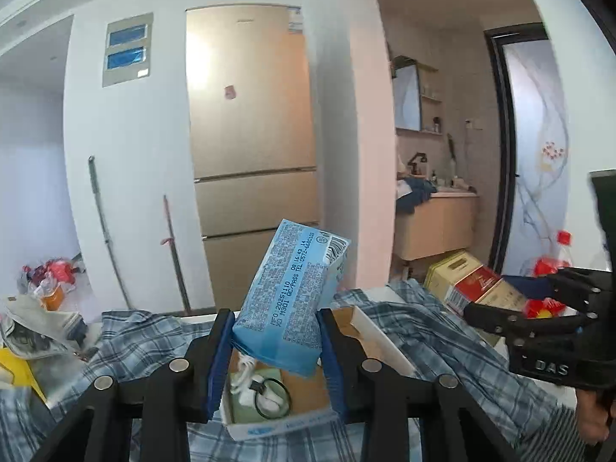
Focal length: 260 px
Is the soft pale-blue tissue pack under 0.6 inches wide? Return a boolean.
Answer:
false
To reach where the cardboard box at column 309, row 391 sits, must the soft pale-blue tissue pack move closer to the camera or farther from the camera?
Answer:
farther
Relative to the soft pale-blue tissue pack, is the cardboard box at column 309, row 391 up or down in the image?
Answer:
down
